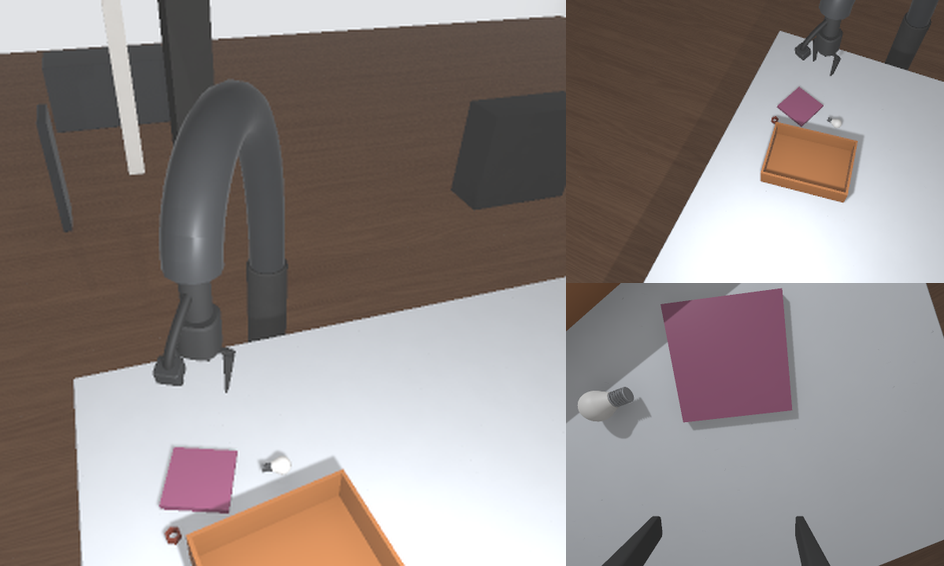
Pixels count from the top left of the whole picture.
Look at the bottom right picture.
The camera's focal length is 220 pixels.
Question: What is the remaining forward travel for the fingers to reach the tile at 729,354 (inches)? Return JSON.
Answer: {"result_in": 4}

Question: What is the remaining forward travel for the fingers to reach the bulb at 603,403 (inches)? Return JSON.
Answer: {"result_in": 3}

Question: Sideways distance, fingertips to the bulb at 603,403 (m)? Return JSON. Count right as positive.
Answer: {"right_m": -0.11}

